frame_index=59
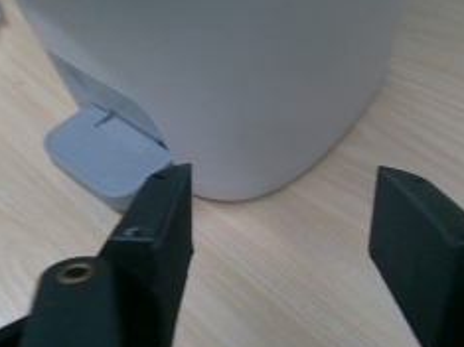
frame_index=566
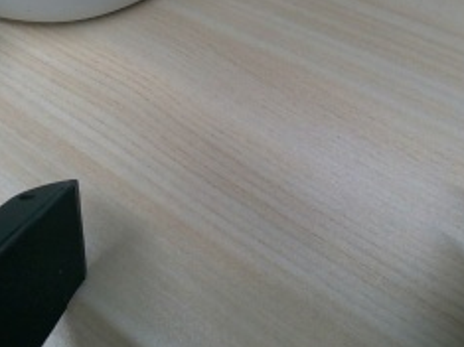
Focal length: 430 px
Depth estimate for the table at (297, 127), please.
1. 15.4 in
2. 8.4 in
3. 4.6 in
3
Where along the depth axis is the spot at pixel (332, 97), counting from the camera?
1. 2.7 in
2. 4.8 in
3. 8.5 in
2
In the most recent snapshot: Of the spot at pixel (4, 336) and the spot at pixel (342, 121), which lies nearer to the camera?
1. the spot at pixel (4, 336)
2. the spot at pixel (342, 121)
1
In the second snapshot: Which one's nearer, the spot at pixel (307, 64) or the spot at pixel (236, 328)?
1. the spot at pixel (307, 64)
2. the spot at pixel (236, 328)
2
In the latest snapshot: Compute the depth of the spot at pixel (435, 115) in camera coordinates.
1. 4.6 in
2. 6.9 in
1
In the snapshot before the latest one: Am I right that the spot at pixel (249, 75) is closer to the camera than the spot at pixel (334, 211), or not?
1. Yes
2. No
1
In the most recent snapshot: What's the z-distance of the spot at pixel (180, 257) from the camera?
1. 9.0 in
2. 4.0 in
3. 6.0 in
2
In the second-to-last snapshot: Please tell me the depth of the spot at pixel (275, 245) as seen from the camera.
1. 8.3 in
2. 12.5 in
1
